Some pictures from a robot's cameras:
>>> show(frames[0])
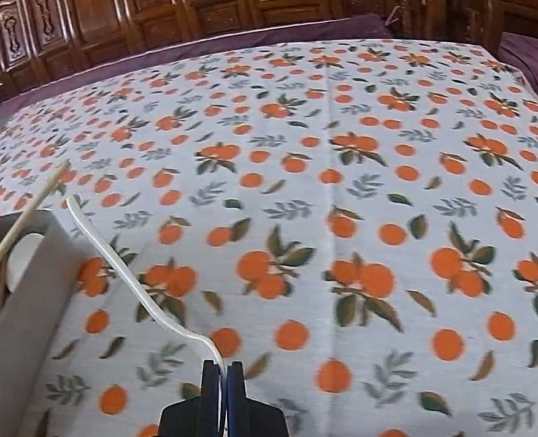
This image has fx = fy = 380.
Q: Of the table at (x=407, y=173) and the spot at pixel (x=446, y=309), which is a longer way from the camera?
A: Out of the table at (x=407, y=173) and the spot at pixel (x=446, y=309), the one further from the camera is the table at (x=407, y=173).
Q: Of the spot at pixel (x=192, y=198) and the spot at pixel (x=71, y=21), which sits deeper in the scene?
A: Ranking the spot at pixel (x=192, y=198) and the spot at pixel (x=71, y=21) by depth, the farther comes out as the spot at pixel (x=71, y=21).
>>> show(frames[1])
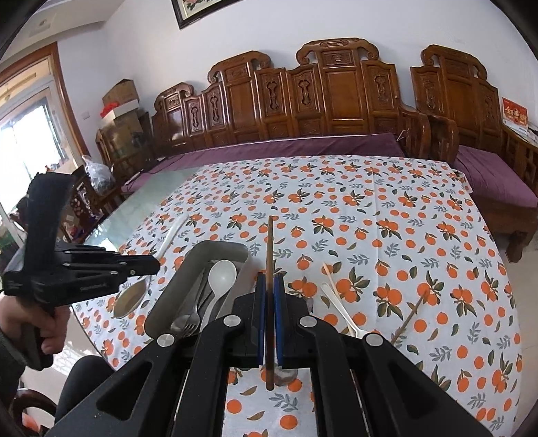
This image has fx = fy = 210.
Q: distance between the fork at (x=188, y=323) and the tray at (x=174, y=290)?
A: The straight-line distance between the fork at (x=188, y=323) and the tray at (x=174, y=290) is 6.3 centimetres.
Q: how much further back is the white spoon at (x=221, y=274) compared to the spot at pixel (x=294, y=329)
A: Along the optical axis, the white spoon at (x=221, y=274) lies beyond the spot at pixel (x=294, y=329) by 28.4 centimetres.
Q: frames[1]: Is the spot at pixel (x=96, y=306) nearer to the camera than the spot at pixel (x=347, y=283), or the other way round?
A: When the spot at pixel (x=347, y=283) and the spot at pixel (x=96, y=306) are compared by distance to the camera, the closer is the spot at pixel (x=347, y=283).
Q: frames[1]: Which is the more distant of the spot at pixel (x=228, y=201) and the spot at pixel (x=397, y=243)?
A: In terms of distance to the camera, between the spot at pixel (x=228, y=201) and the spot at pixel (x=397, y=243) the larger belongs to the spot at pixel (x=228, y=201).
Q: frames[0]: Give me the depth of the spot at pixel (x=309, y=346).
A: From where the picture was taken, the spot at pixel (x=309, y=346) is about 21.5 centimetres away.
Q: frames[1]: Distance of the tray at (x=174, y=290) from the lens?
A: From the lens, the tray at (x=174, y=290) is about 33.2 centimetres away.
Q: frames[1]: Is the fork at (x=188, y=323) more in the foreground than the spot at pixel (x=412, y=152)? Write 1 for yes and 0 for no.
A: 1
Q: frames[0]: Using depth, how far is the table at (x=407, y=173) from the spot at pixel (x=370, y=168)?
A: Measured in 3D, the distance from the table at (x=407, y=173) to the spot at pixel (x=370, y=168) is 3.4 centimetres.
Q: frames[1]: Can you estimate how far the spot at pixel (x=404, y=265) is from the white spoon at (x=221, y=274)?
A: The segment joining the white spoon at (x=221, y=274) and the spot at pixel (x=404, y=265) has a length of 32.5 centimetres.
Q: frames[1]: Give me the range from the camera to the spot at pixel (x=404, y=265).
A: From the lens, the spot at pixel (x=404, y=265) is about 30.4 centimetres away.
